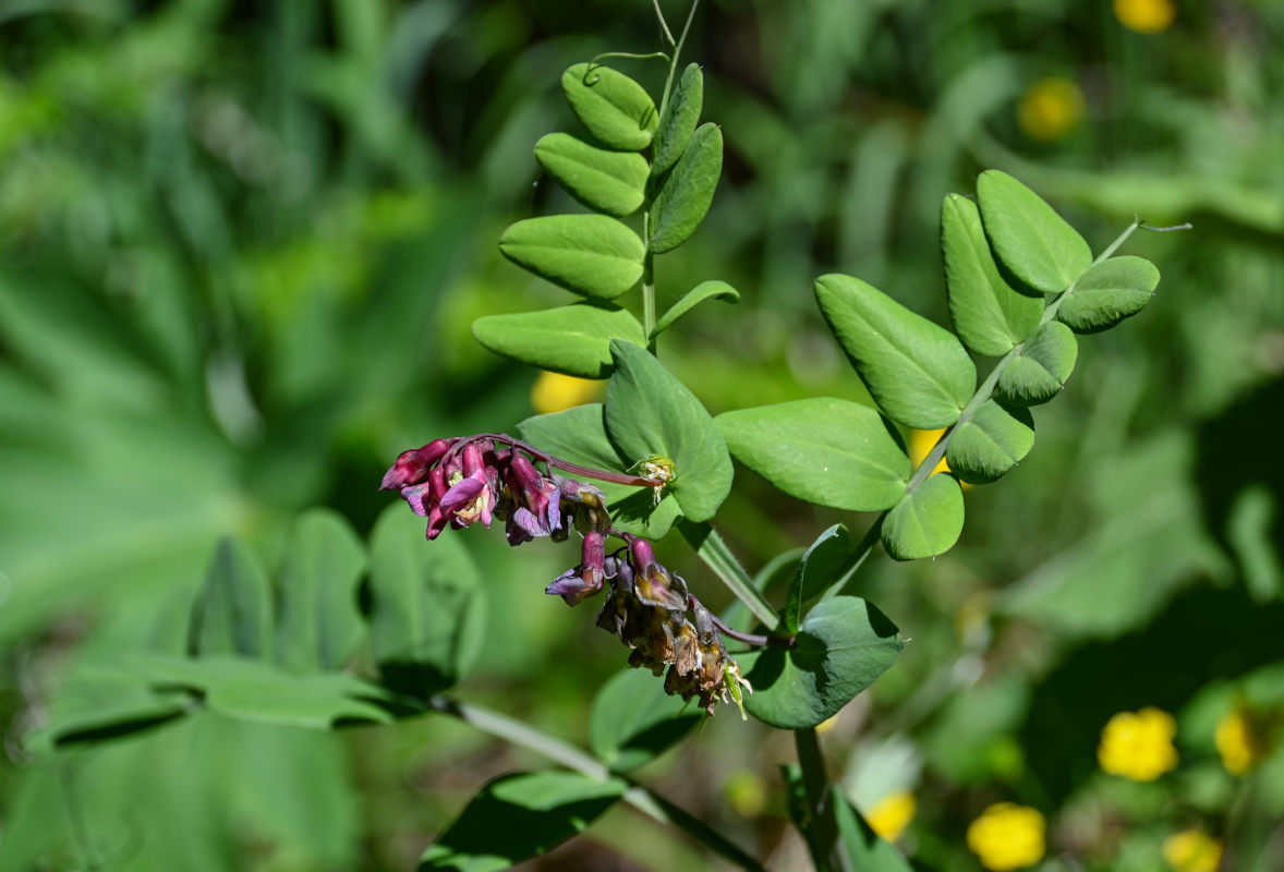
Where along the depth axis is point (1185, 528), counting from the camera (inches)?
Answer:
Close to 21.1 in.
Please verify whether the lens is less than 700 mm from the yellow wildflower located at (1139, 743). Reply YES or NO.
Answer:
YES.
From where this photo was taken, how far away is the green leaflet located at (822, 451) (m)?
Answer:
0.238 m from the camera.
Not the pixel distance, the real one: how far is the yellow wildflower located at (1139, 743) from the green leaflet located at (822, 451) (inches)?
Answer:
About 10.8 in, straight-line.
